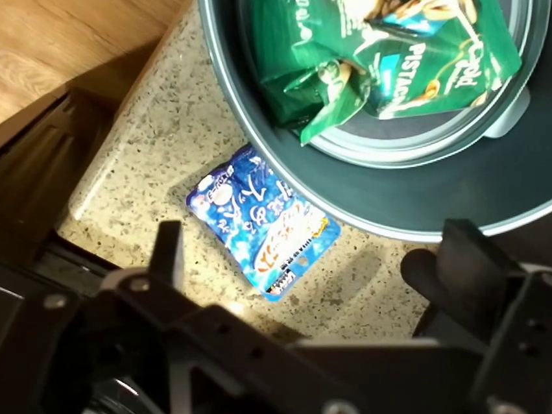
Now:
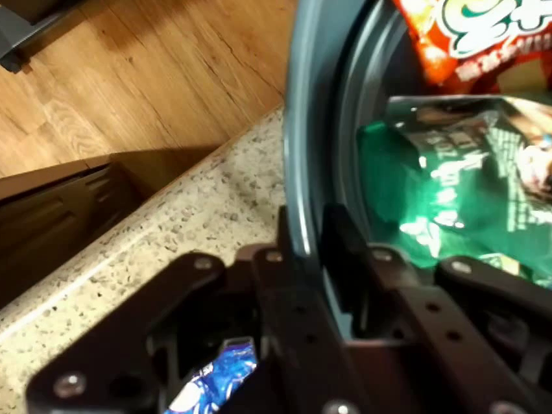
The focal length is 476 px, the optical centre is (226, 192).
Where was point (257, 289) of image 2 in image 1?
on the gripper
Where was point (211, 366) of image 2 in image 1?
[231, 168]
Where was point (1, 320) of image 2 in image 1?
[79, 193]
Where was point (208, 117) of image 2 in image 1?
[140, 13]
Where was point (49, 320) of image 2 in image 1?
[112, 181]
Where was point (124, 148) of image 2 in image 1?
[75, 73]
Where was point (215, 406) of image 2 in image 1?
[244, 191]
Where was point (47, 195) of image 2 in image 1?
[42, 126]
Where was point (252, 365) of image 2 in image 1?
[258, 158]
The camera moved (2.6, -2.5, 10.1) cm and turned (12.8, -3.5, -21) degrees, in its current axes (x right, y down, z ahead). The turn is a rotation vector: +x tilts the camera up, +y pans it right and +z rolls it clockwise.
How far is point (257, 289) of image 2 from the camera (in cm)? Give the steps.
In image 1: it moves with the camera, so can't triangulate
Estimated depth ≈ 11.6 cm
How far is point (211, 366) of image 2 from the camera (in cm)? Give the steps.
In image 1: (231, 168)
Lens distortion: small
Corrected for the turn = (231, 168) rotated by (-12.8, 3.5, 21) degrees = (249, 282)
Parallax in y = 282 - 366 = -84 px
Pixels from centre = 282 - 192 = 90 px
Depth = (focal length · move down - pixels from centre · move ahead) / parallax = (476 · (-2.5) - 90 · 10.1) / (-84) = (-1190 - 909) / (-84) = -2099 / (-84) = 25.0 cm
